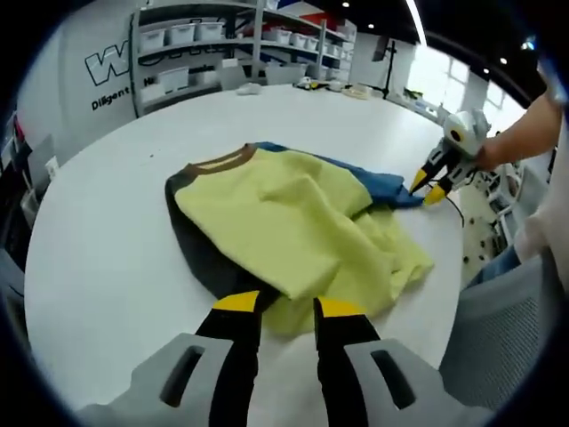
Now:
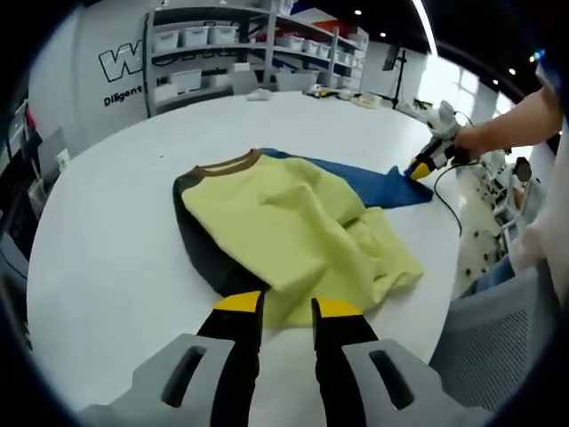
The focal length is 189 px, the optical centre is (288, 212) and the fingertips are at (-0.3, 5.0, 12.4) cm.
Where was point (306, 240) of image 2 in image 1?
[312, 237]
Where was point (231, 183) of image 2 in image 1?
[227, 180]
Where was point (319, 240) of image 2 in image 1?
[327, 236]
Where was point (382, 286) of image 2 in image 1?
[399, 280]
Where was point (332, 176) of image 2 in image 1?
[333, 167]
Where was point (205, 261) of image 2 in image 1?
[204, 264]
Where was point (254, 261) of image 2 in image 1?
[259, 264]
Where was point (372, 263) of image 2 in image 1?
[387, 258]
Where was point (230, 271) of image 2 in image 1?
[235, 276]
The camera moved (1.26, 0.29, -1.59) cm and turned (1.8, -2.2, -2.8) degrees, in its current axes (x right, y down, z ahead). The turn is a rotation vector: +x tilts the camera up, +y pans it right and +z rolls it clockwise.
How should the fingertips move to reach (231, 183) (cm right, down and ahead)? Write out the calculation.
Match in image 1: (227, 180)
Lens distortion: small
Without the rotation = (227, 180) rotated by (-1.8, 2.2, 2.8) degrees = (237, 184)
Parallax in x = 237 − 231 = 6 px, too small to triangulate
Depth by eye ≈ 28.7 cm
Right of the camera ≈ -8.9 cm
Down from the camera ≈ -4.6 cm
Offset = (right, down, depth) − fingertips = (-8.9, -4.6, 28.7) − (-0.3, 5.0, 12.4) = (-8.6, -9.6, 16.3) cm
Between the fingers? no
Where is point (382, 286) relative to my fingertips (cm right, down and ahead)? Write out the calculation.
Match in image 1: (399, 280)
Lens distortion: too large to triangulate
Depth by eye ≈ 15.6 cm
Right of the camera ≈ 9.1 cm
Down from the camera ≈ 7.0 cm
Offset = (right, down, depth) − fingertips = (9.1, 7.0, 15.6) − (-0.3, 5.0, 12.4) = (9.4, 2.0, 3.2) cm
Between the fingers? no
